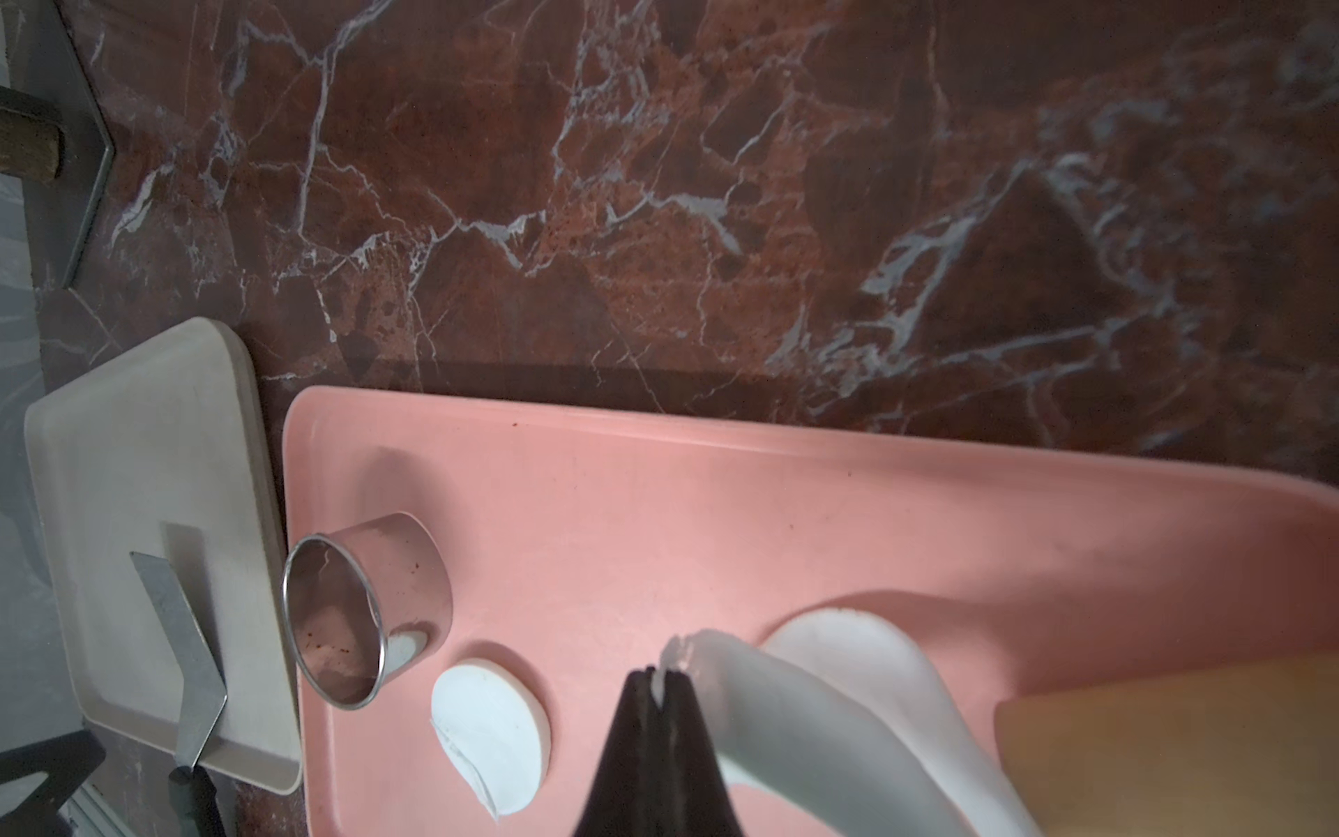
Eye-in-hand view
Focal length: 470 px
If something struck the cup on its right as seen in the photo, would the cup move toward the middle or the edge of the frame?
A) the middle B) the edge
B
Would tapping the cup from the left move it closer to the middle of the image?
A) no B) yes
B
